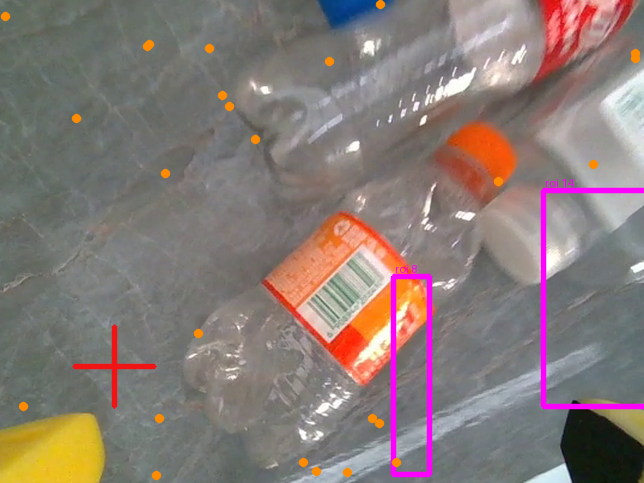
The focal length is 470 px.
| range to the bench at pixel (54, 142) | 21.5 cm. |
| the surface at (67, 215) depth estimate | 21.3 cm. |
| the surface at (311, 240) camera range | 17.6 cm. |
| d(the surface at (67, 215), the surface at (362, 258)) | 13.9 cm. |
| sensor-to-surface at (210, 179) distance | 21.9 cm. |
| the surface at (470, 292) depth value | 22.3 cm. |
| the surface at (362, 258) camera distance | 16.4 cm. |
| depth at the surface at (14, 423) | 20.3 cm. |
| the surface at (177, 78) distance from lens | 22.1 cm. |
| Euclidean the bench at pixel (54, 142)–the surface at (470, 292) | 20.5 cm. |
